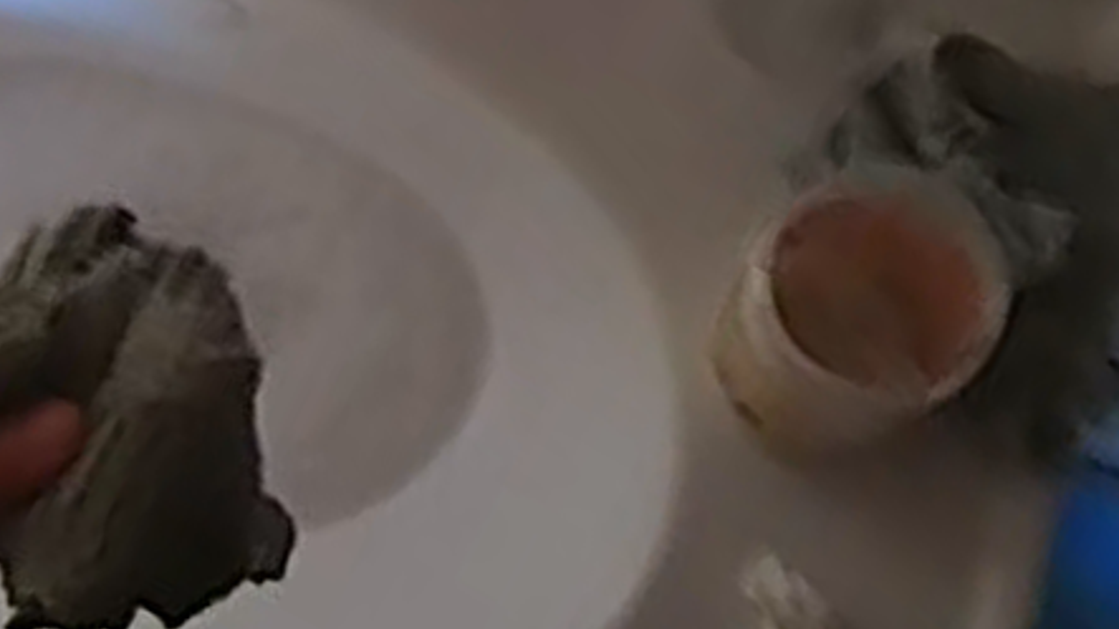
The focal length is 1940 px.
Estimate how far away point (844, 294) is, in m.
0.674
